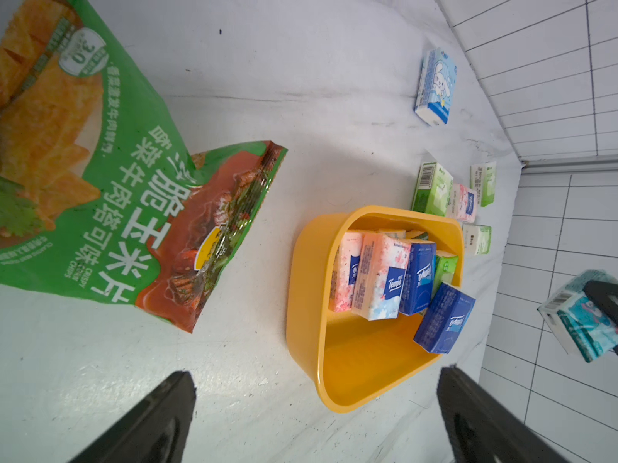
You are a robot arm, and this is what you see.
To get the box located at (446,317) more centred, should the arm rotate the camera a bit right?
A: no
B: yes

B

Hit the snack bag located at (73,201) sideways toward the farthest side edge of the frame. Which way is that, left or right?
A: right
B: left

A

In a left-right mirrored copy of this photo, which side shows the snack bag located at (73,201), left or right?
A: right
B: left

A

